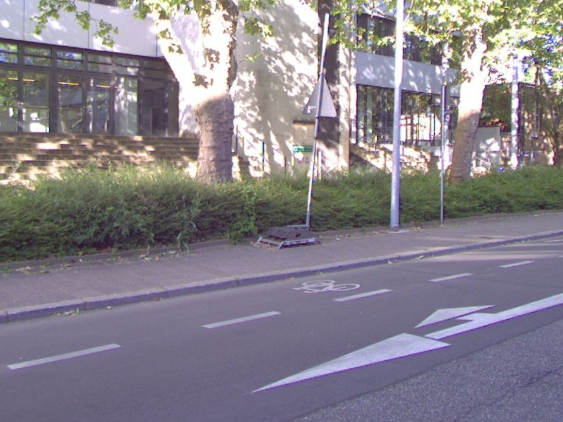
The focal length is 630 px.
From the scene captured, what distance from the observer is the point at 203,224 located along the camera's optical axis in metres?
10.5

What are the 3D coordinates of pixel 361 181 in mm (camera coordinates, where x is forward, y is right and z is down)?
(15793, 1944, -714)

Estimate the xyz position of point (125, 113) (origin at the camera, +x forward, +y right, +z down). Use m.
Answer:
(24.82, -6.34, -3.79)

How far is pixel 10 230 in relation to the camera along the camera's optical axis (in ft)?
27.0

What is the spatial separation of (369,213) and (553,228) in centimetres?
462

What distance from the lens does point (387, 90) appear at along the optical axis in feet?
117

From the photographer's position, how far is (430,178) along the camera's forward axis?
57.7ft

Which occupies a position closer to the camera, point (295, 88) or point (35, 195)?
point (35, 195)

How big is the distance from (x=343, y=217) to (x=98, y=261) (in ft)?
19.2

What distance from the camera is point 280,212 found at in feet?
38.7

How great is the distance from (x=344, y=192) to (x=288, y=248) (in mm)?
4067

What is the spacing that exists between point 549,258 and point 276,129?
43.5 feet

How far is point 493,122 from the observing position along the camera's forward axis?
2139 inches

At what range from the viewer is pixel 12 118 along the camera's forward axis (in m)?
24.1

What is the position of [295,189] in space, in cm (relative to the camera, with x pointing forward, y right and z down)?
(1294, 27, -43)

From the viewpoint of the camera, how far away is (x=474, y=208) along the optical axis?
658 inches

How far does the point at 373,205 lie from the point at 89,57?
17988 mm

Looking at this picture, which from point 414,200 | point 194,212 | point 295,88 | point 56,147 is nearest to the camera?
point 194,212

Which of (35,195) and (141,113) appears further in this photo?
(141,113)

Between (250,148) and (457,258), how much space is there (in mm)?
12229

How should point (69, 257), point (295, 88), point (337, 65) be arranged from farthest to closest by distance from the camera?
point (337, 65) → point (295, 88) → point (69, 257)

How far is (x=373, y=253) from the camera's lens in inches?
423

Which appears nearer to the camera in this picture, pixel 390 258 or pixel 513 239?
pixel 390 258
